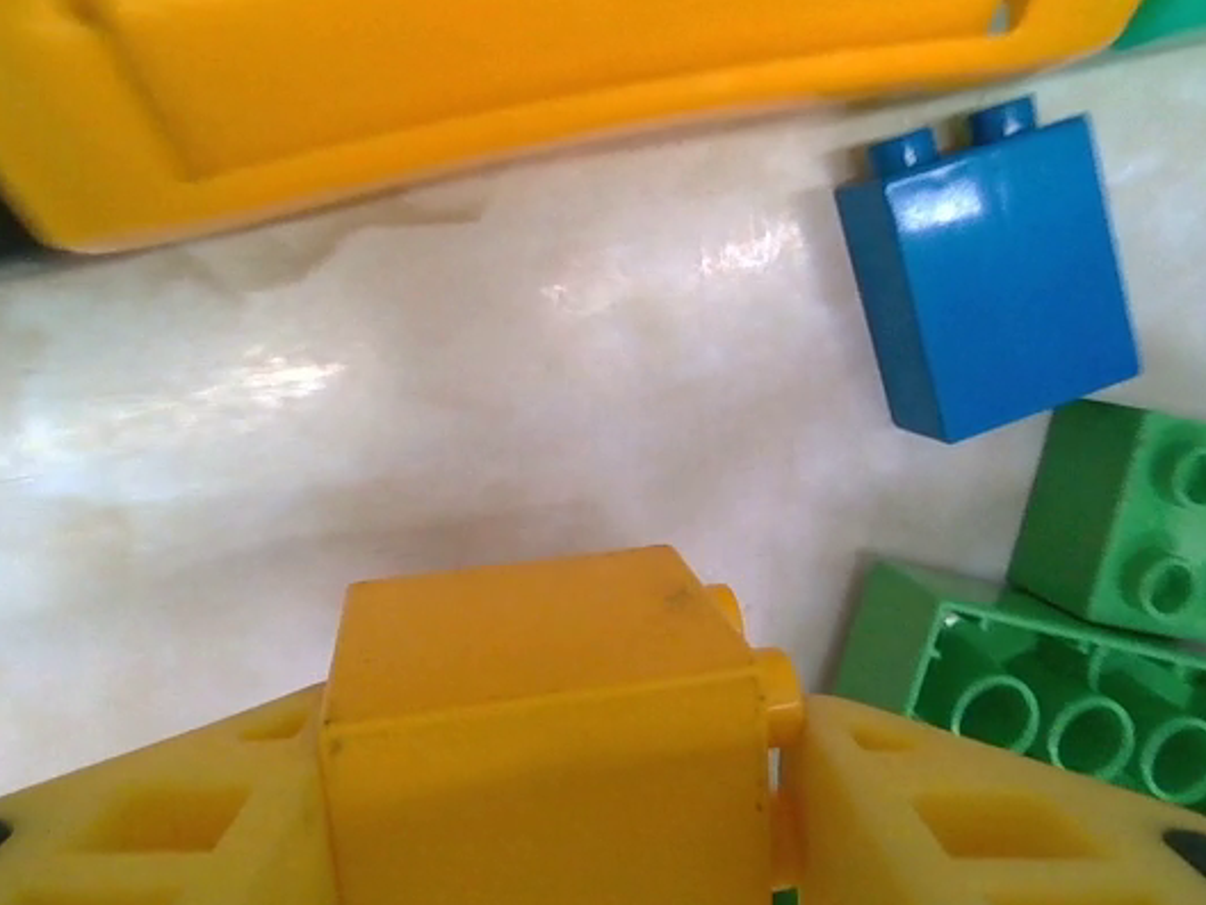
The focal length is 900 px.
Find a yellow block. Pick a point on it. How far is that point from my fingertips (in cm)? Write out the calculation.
Where the fingertips would meet: pixel (583, 736), depth: about 9.4 cm
Yellow block: pixel (548, 732), depth: about 7.9 cm
Ahead = object depth - fingertip depth = 7.9 - 9.4 = -1.5 cm
Right of the fingertips: about -0.3 cm
Down from the fingertips: about -0.6 cm
Distance = sqrt(ahead^2 + right^2 + down^2) = sqrt((-1.5)^2 + (-0.3)^2 + (-0.6)^2) = 1.6 cm
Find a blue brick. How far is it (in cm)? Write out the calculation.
Position in the image: (983, 251)
Edges: (959, 150), (1027, 413)
Apparent span = sqrt((1027 - 959)^2 + (413 - 150)^2) = 272 px
Physical span: about 3.8 cm
Depth = focal length * physical span / apparent span = 900 * 3.8 / 272 = 12.6 cm
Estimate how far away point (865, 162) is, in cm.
13.4
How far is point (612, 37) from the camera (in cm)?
8.8
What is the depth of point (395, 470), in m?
0.129
